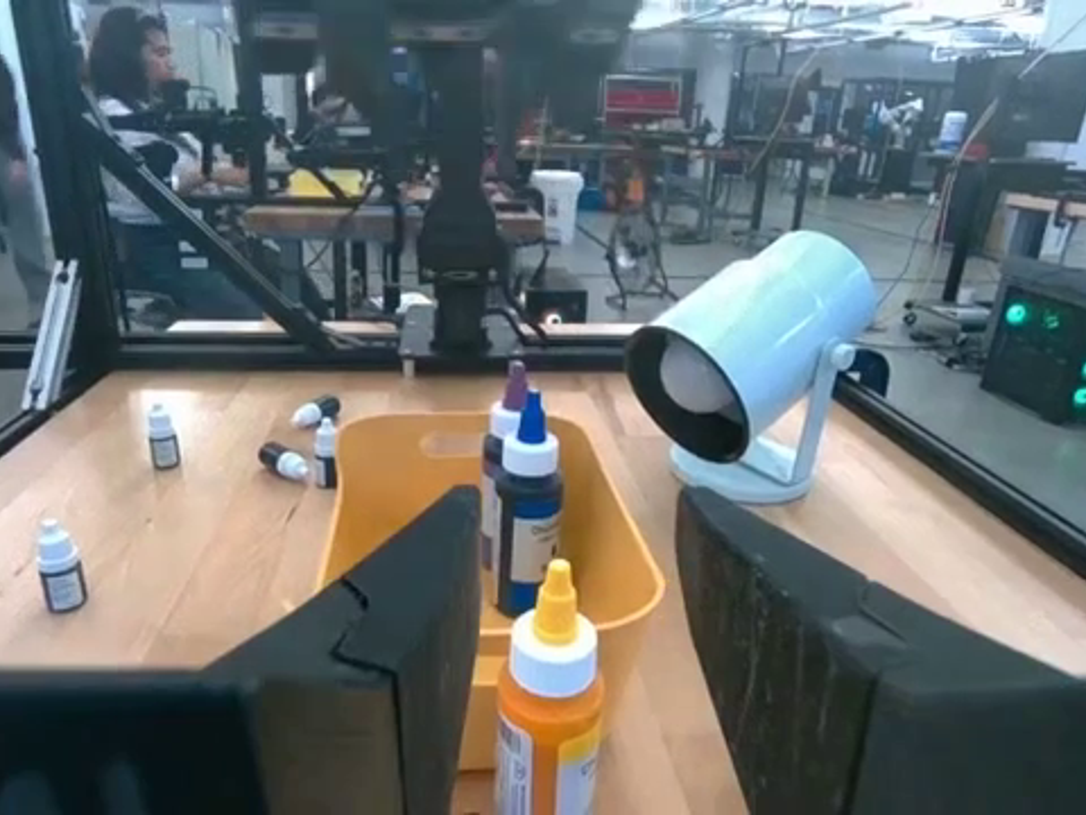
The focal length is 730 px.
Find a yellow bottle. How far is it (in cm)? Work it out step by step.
Position in the image: (548, 687)
Edge pixels: (498, 686), (602, 688)
Span in pixels = sqrt((602 - 498)^2 + (688 - 686)^2) = 104 px
Real span: about 3.3 cm
Depth = focal length * real span / span in pixels = 730 * 3.3 / 104 = 23.2 cm
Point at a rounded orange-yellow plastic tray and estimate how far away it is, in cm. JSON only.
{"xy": [408, 456], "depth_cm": 44.0}
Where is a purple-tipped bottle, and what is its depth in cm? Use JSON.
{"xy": [507, 408], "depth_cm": 39.8}
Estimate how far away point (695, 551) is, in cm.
9.5
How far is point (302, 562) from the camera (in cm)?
43.0
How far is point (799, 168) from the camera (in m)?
4.279
